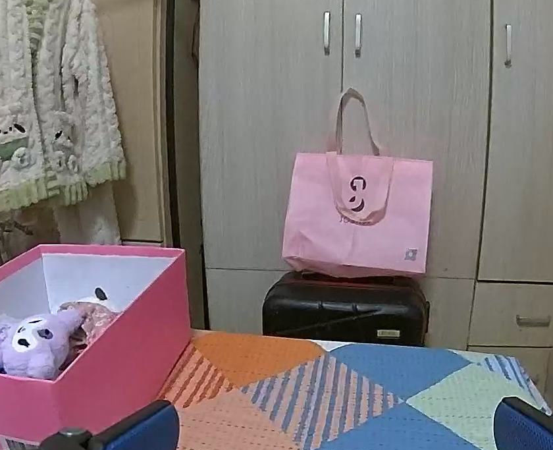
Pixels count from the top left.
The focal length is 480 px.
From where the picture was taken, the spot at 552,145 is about one hundred six centimetres away.
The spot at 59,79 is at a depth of one hundred fifteen centimetres.
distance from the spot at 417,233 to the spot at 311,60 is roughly forty-eight centimetres
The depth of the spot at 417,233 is one hundred three centimetres.
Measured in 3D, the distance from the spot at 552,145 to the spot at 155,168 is one hundred seven centimetres.
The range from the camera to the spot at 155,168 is one hundred thirty-nine centimetres.
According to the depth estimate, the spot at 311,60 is one hundred thirteen centimetres from the camera.
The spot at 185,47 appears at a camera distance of one hundred forty-two centimetres.
